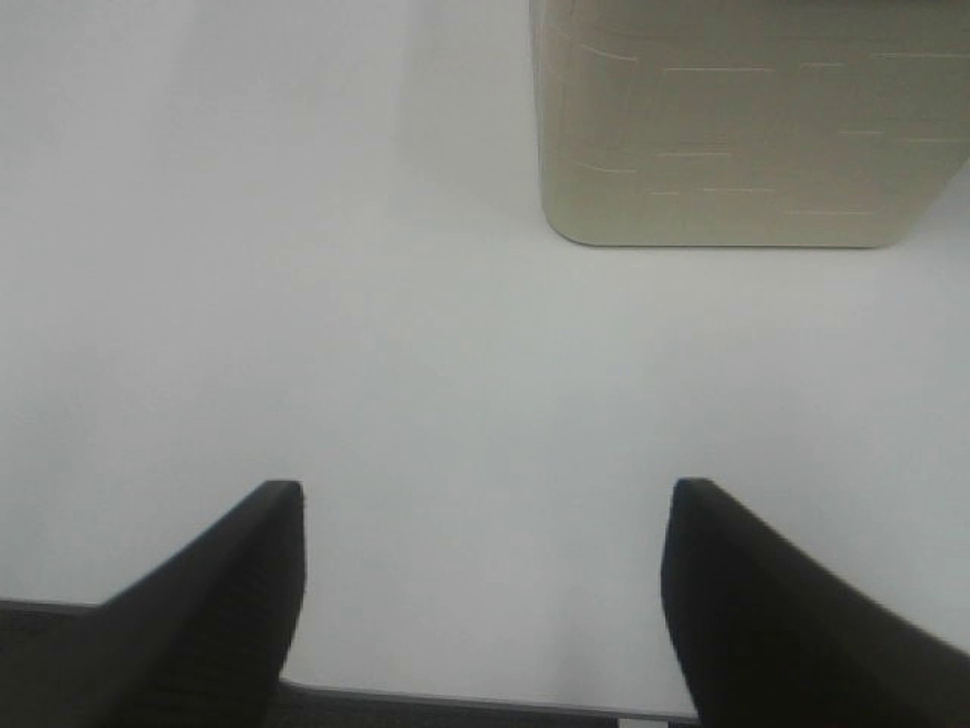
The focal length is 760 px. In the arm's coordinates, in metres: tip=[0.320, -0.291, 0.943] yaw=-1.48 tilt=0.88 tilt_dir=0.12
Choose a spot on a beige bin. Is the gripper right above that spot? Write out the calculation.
Beige bin: pixel (743, 137)
Going straight down, the gripper lands at: (490, 672)
Error right in the picture ≈ 0.116 m
Error up in the picture ≈ 0.213 m
Picture right, in the arm's axes = (cos(yaw), sin(yaw)) = (cos(-1.48), sin(-1.48)) = (0.091, -0.996)
Picture up, in the arm's axes = (-sin(yaw), cos(yaw)) = (0.996, 0.091)
Move = error right · picture right + error up · picture up = 0.116 · (0.091, -0.996) + 0.213 · (0.996, 0.091) = (0.223, -0.096) m
New position = tip + move = (0.320, -0.291) + (0.223, -0.096) = (0.543, -0.387) m
Length of the move = √(0.223² + (-0.096)²) = 0.243 m
Lined up (within 0.02 m)? 0.243 ≥ 0.02, so no
